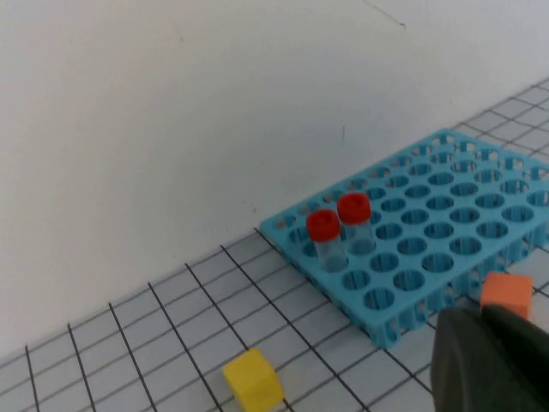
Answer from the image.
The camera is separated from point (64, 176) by 514 millimetres.
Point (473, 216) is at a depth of 509 millimetres.
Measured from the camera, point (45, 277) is 550 millimetres away.
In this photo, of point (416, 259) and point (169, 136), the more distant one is point (169, 136).
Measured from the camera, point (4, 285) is 535 millimetres away.
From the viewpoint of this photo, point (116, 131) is 519 millimetres away.
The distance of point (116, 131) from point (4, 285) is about 195 millimetres.
